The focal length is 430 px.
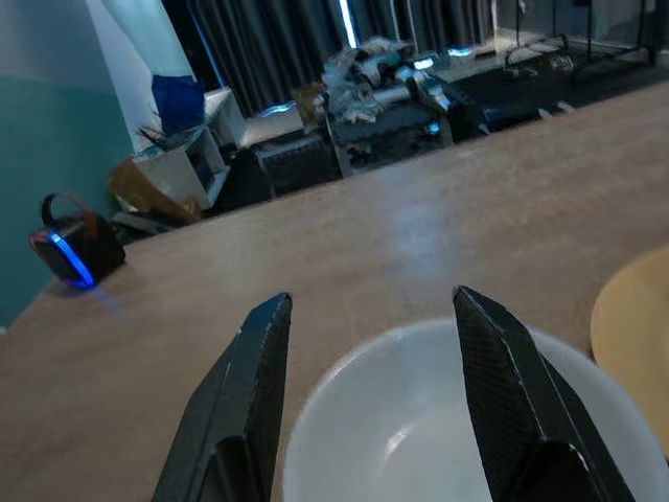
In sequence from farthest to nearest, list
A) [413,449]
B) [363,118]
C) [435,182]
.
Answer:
[363,118] > [435,182] > [413,449]

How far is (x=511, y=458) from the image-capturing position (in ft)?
0.241

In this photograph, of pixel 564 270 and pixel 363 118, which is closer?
pixel 564 270

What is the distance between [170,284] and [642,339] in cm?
40.4

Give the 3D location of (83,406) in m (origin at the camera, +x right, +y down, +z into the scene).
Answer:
(-0.196, 0.119, 0.331)

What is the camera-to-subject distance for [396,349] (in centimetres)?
23.5

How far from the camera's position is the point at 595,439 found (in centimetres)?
6.7

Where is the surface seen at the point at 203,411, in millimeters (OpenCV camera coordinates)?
(-22, 26, 70)

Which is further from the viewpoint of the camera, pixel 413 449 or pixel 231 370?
pixel 413 449

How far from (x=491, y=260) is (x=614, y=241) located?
0.084 metres

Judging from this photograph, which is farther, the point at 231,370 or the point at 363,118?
the point at 363,118

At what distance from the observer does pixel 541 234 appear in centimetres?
33.5

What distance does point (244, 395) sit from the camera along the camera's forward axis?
0.071 metres

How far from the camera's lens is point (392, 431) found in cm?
21.6

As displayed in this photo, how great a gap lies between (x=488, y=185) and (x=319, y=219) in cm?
17.7

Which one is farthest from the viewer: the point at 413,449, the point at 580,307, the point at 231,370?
the point at 580,307

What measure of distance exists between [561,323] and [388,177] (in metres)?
0.294

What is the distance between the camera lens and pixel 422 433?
211mm

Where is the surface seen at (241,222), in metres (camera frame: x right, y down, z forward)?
(-0.116, -0.036, 0.529)

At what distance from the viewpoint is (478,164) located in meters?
0.461

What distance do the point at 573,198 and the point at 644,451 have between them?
0.814 feet

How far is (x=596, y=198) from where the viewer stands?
0.353 m
